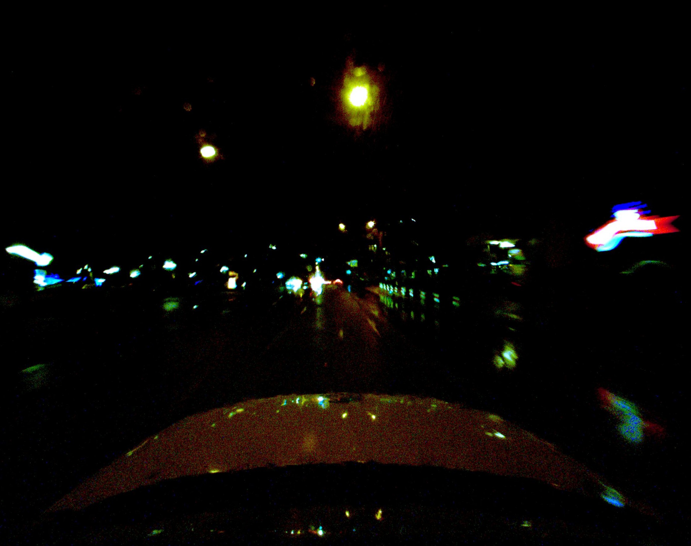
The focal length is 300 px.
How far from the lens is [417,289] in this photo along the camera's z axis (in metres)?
15.0

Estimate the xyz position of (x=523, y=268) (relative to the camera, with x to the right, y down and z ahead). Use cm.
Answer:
(887, -22, 1551)

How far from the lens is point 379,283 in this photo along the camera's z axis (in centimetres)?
3102

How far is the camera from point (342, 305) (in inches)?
578

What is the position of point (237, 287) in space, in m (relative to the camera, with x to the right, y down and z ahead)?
(-16.94, 2.21, 46.86)

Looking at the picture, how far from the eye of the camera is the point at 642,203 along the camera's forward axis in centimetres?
887

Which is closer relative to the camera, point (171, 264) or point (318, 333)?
point (318, 333)

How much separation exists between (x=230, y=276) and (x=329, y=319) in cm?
4032

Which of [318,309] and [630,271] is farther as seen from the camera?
[318,309]

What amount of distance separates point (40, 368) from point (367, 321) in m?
7.46

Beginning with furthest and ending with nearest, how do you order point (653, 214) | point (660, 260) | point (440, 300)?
point (440, 300) → point (653, 214) → point (660, 260)

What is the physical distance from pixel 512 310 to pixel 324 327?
5.51 m

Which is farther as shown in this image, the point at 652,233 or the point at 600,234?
the point at 600,234

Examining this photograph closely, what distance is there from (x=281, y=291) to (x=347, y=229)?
20870 mm

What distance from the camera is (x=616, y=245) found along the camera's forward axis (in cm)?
992

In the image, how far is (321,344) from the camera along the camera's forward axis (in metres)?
6.45

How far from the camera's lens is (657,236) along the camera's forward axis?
8.55 metres

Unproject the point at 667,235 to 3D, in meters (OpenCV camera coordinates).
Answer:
(8.41, -0.97, 8.28)

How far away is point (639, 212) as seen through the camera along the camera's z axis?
8.86 m

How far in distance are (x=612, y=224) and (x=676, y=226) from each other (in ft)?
6.31

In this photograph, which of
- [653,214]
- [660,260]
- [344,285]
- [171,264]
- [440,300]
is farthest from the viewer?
[344,285]

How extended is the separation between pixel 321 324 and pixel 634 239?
9510 mm

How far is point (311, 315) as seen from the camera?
11146 mm
